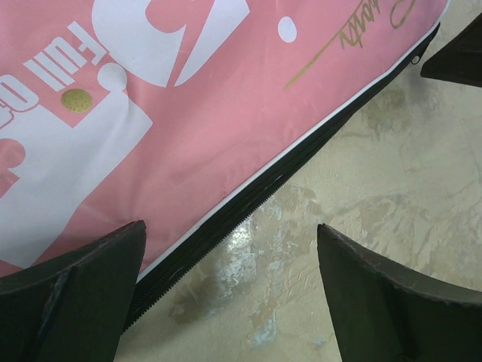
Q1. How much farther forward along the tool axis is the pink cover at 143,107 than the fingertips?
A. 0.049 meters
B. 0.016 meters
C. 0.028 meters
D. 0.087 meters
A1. A.

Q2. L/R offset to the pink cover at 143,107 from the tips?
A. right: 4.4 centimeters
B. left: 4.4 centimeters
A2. B.

